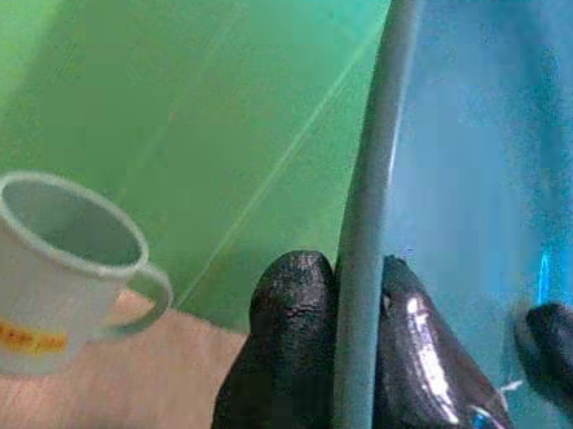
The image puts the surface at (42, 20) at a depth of 30 cm.
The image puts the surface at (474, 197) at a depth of 16 cm.
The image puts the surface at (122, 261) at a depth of 28 cm.
